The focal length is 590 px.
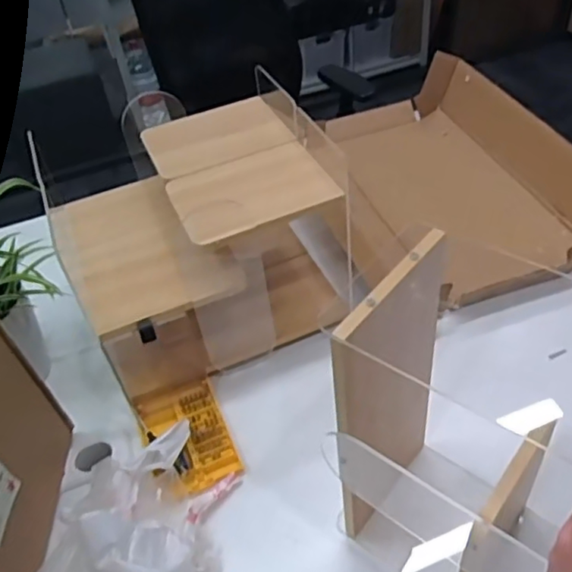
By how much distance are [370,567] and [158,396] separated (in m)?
0.36

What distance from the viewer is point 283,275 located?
952mm

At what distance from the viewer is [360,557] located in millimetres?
677

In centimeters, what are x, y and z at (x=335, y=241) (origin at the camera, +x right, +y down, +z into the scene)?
(7.9, -7.1, 94.8)

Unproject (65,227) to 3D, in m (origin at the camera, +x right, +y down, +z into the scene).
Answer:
(-0.322, -0.086, 0.866)

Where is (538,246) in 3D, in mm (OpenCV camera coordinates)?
(417, -65, 981)

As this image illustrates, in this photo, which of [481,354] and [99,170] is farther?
[99,170]

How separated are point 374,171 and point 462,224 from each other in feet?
0.69

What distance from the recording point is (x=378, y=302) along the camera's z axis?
0.47 m

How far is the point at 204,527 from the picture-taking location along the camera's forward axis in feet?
2.33

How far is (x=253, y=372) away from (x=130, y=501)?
24.1 cm

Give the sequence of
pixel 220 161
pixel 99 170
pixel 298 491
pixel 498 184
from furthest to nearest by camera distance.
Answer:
pixel 99 170
pixel 498 184
pixel 220 161
pixel 298 491

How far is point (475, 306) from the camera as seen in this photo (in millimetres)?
907

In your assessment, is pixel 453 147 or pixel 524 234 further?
pixel 453 147

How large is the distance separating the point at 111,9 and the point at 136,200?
6.164 ft

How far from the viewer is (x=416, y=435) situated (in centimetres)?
75.0

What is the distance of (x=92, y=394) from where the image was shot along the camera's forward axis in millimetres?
875

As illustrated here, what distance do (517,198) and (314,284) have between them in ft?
1.39

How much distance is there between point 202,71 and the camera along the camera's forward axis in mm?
2170

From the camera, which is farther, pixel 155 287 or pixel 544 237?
pixel 544 237

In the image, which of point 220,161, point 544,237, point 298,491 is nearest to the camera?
point 298,491

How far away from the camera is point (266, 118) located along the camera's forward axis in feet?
2.92

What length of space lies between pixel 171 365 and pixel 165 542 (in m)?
0.28
